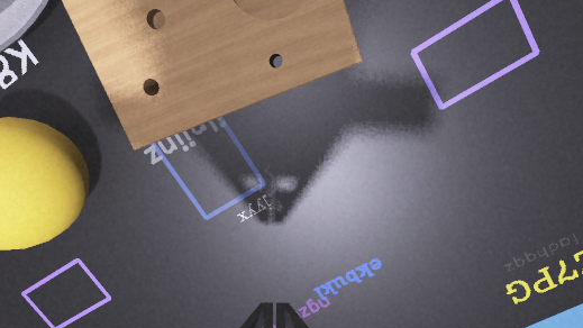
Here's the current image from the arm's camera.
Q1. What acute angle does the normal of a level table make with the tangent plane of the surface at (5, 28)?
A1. about 65°

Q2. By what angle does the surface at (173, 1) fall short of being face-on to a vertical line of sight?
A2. about 0°

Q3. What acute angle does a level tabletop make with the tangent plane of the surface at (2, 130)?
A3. about 68°

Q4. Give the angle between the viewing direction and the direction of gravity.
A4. about 14°

